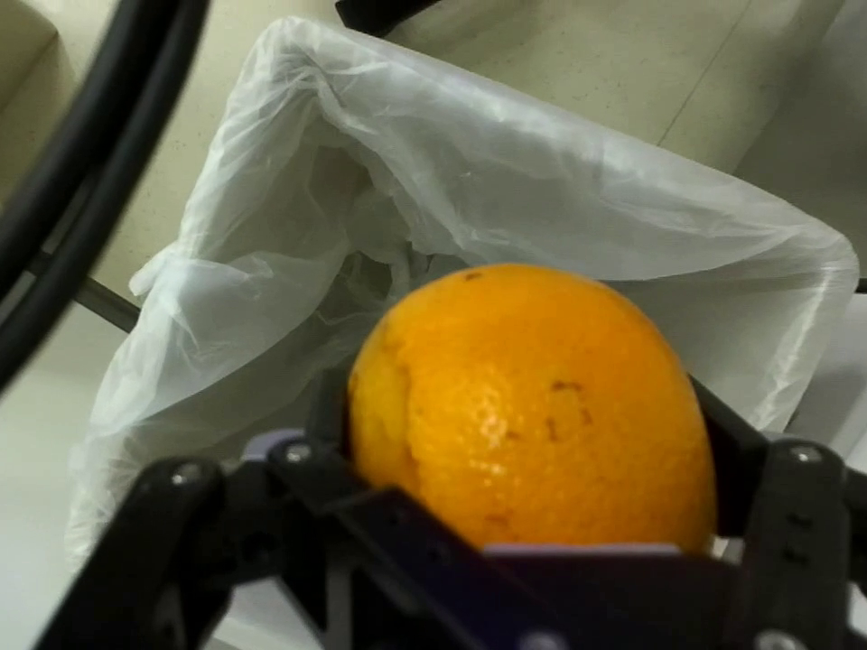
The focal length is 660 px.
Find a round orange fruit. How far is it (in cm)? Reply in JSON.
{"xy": [526, 422], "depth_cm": 11.5}
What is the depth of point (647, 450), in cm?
11.5
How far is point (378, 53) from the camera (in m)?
0.423
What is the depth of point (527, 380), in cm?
11.9
